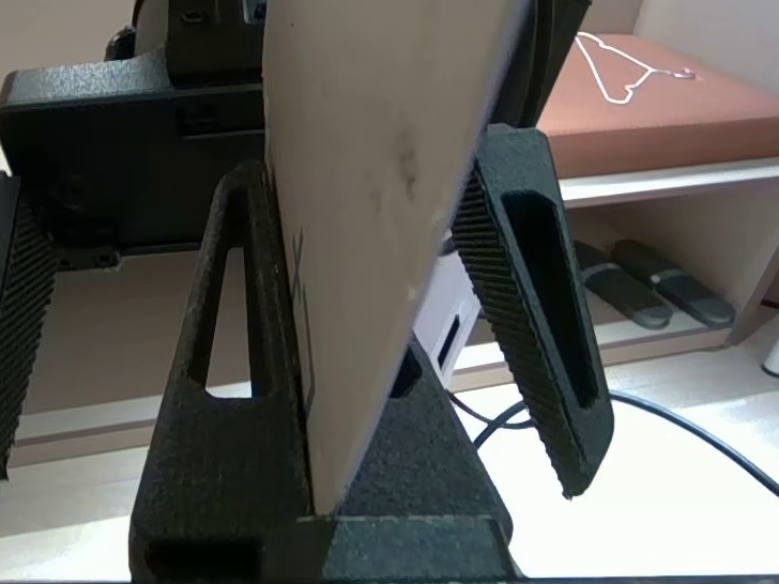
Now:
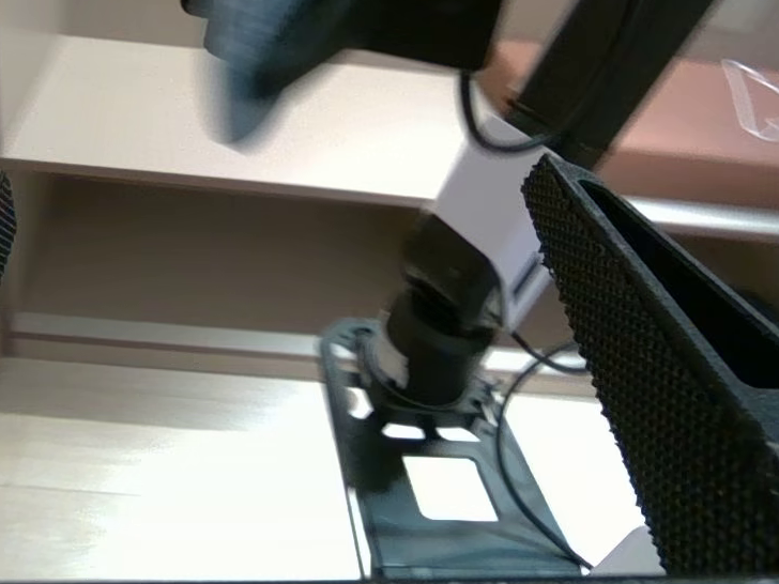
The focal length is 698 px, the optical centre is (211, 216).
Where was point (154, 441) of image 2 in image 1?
[96, 538]
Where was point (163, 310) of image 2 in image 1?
[78, 390]
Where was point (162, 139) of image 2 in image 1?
hidden
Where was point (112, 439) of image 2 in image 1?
[50, 548]
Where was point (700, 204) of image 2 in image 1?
[578, 177]
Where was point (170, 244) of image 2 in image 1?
[73, 315]
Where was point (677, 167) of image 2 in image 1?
[552, 147]
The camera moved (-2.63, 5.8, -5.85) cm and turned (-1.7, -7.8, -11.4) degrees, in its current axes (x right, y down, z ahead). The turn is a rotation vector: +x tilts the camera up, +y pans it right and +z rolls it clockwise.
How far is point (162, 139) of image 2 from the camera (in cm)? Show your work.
Same point in image 1: hidden, so can't triangulate
Depth by eye ≈ 108.5 cm
